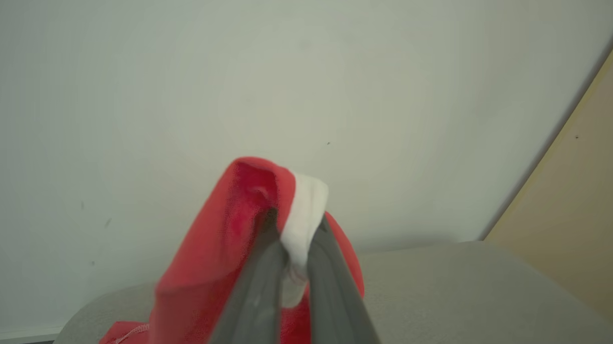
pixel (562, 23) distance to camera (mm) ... 430
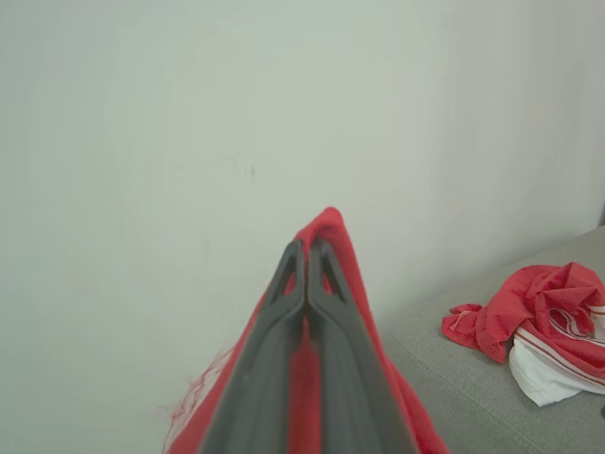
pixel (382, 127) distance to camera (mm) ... 635
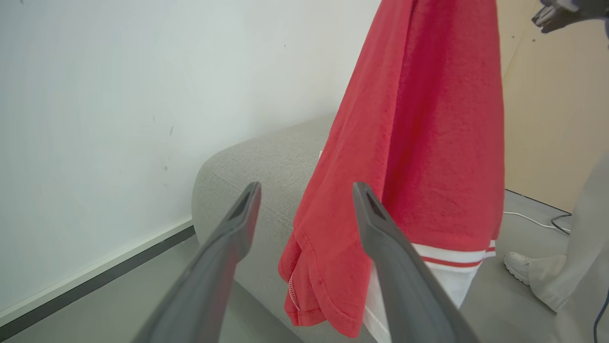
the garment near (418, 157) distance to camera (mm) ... 183
